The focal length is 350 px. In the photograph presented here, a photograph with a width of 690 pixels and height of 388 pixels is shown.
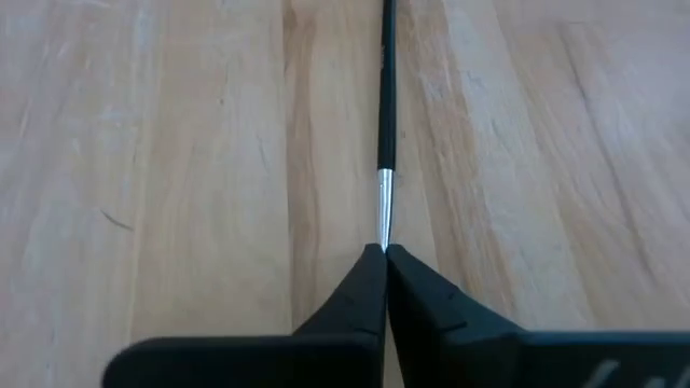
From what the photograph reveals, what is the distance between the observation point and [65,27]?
0.405 ft

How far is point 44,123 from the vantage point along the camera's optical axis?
0.11 m

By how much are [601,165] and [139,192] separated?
15.3cm

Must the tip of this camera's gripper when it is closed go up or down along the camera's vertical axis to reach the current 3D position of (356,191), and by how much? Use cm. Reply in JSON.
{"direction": "up", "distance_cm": 2.1}

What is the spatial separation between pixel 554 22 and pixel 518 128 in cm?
5.3

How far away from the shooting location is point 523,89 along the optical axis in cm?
12.7

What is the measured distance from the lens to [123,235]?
10.4 cm

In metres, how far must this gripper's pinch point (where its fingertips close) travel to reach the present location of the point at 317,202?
0.03

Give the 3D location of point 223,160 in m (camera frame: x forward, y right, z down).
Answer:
(0.114, -0.040, -0.012)

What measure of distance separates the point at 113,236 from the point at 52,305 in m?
0.02

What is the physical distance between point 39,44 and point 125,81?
1.32 inches

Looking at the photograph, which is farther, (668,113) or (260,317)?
(668,113)

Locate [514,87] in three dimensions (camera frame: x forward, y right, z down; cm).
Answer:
(12.7, 6.1, -4.0)

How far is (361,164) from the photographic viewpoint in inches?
4.58

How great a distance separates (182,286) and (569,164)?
0.428ft

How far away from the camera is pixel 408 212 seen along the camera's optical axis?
0.365 ft

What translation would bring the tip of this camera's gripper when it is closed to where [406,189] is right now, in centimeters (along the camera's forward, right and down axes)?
(0.4, 0.9, -2.2)

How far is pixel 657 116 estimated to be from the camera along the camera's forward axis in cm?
12.6

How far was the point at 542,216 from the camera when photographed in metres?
0.11

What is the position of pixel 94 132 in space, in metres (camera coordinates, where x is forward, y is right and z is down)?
(0.113, -0.083, -0.021)

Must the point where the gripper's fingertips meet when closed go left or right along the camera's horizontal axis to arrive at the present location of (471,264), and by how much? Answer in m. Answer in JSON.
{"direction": "right", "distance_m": 0.028}

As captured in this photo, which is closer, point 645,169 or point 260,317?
point 260,317

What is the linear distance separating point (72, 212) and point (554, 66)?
0.17 metres

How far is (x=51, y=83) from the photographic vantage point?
0.383ft
